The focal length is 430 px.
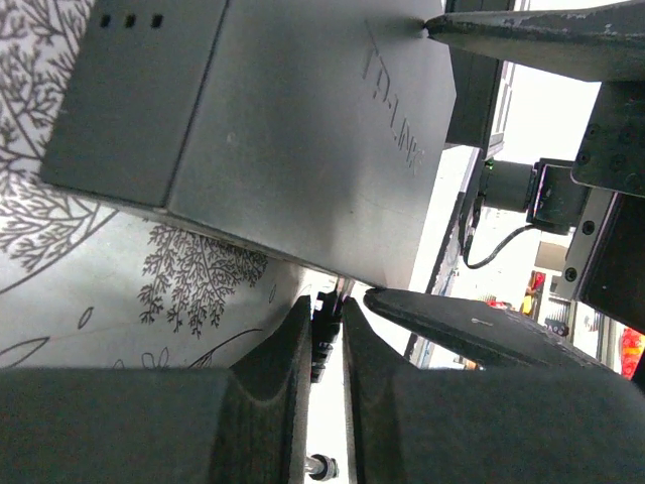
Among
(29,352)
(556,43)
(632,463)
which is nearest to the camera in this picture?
(632,463)

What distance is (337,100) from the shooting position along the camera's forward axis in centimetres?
8.9

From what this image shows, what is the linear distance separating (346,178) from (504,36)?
0.218ft

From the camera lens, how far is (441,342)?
14.1 centimetres

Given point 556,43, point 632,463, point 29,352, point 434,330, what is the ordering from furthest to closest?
1. point 434,330
2. point 556,43
3. point 29,352
4. point 632,463

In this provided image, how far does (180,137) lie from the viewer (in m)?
0.054

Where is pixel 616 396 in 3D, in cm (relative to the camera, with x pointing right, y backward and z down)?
(2.3, -3.3, 1.2)

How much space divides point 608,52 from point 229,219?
4.62 inches

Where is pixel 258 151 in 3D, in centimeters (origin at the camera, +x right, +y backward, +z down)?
(-1.0, -6.8, -1.4)

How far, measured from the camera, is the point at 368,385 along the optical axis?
0.240 ft

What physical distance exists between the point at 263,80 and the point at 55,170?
0.032 metres

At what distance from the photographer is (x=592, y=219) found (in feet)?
0.548

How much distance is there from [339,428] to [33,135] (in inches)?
8.25

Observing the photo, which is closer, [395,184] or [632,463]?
[632,463]

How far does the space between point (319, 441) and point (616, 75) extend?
193 mm

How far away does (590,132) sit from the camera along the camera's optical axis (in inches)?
6.43

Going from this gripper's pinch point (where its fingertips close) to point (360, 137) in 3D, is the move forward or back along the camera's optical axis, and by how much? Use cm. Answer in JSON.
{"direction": "back", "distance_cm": 4.4}

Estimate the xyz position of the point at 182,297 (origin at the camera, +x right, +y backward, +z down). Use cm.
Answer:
(-3.1, -9.7, 1.2)

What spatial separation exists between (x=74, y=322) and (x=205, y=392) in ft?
0.161

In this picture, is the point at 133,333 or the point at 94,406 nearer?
the point at 94,406

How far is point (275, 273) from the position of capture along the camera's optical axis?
5.24 inches

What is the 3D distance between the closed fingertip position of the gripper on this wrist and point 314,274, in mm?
15

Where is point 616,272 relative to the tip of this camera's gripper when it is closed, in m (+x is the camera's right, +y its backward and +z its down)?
(0.112, -0.015, -0.008)

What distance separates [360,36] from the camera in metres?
0.093

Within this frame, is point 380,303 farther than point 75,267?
Yes

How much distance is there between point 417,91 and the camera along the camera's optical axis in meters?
0.141

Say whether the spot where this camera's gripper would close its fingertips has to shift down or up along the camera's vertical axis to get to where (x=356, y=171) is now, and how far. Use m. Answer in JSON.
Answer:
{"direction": "up", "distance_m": 0.038}
